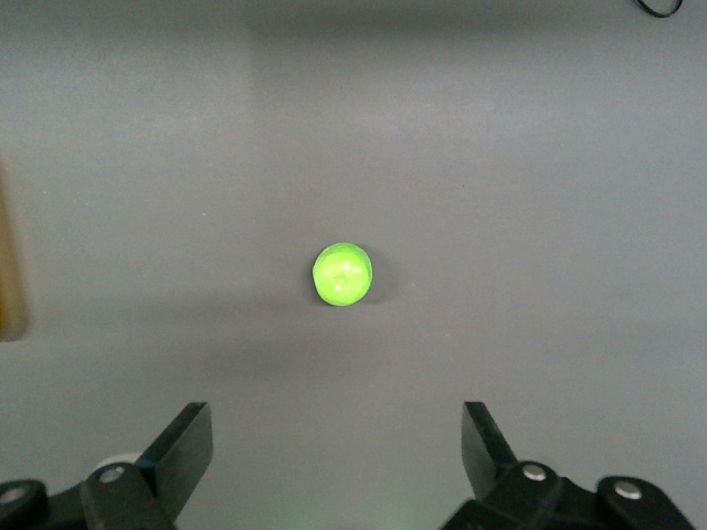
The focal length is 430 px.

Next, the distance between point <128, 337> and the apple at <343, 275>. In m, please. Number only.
0.329
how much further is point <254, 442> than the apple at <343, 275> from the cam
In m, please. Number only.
0.123
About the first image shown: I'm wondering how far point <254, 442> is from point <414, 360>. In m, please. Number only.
0.270
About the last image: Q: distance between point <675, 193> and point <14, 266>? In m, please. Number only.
0.891
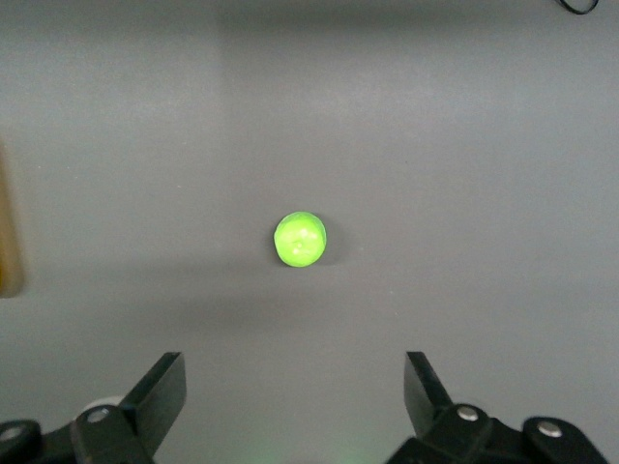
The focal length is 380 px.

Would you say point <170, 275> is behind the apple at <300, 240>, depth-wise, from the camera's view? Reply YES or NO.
YES.
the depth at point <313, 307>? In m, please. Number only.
0.604
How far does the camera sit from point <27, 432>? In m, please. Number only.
0.097
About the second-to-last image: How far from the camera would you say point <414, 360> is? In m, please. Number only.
0.608
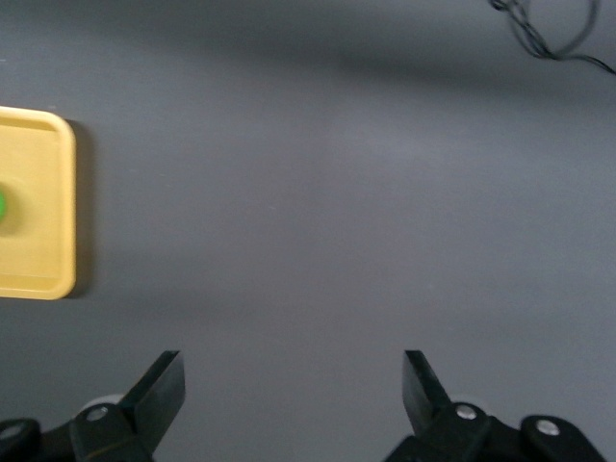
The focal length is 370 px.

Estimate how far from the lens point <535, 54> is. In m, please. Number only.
0.563
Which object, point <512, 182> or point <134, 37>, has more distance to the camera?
point <512, 182>
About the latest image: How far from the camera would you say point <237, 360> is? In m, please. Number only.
0.613
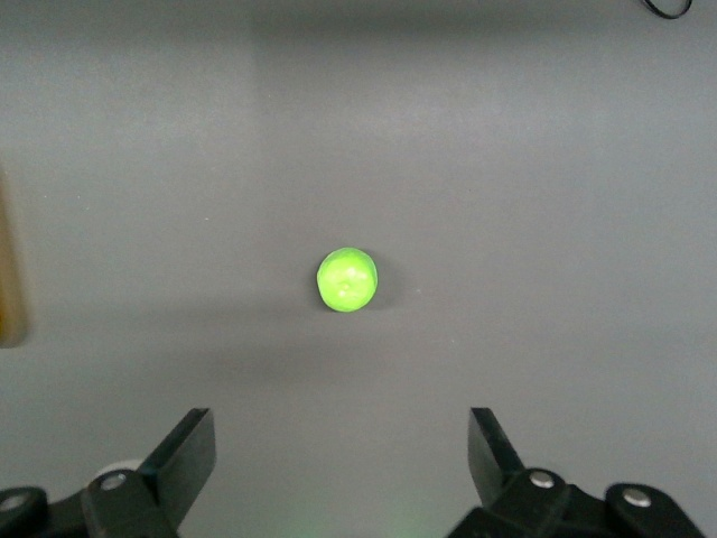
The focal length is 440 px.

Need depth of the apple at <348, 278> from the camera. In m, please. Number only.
0.513
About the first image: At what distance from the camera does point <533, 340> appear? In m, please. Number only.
0.601
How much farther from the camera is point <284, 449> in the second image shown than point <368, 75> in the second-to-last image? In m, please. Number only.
0.117
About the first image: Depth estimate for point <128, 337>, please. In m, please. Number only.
0.599
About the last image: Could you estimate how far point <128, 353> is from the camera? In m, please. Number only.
0.602
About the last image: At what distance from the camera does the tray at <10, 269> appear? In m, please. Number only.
0.576
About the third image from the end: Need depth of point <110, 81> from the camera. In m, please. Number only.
0.528
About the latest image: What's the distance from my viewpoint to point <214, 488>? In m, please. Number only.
0.649
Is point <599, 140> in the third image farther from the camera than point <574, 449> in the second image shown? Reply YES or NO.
YES.
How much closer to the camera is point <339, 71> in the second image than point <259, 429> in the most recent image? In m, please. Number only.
0.102
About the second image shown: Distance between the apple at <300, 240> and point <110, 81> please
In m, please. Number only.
0.353
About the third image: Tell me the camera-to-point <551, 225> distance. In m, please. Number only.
0.619
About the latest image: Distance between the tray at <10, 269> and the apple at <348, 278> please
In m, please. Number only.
0.460
